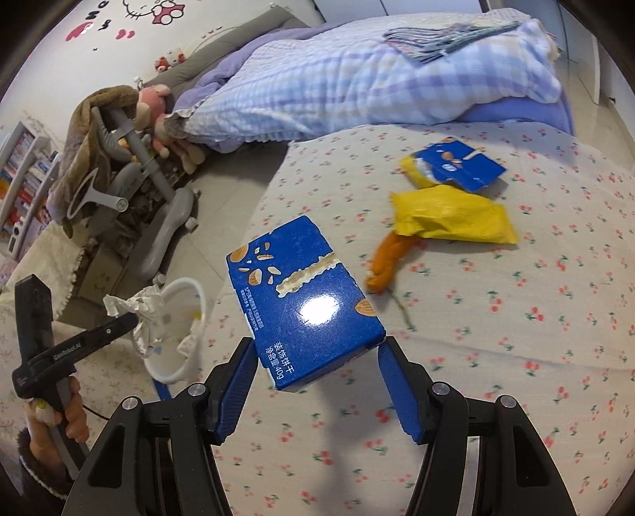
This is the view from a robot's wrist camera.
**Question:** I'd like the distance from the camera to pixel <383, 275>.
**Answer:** about 0.212 meters

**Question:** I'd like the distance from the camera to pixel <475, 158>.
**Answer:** about 0.208 meters

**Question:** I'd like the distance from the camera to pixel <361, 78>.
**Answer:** about 0.320 meters

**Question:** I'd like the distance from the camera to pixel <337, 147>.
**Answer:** about 0.346 meters

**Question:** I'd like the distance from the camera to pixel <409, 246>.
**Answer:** about 0.217 meters

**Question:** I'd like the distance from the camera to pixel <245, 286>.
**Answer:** about 0.124 meters

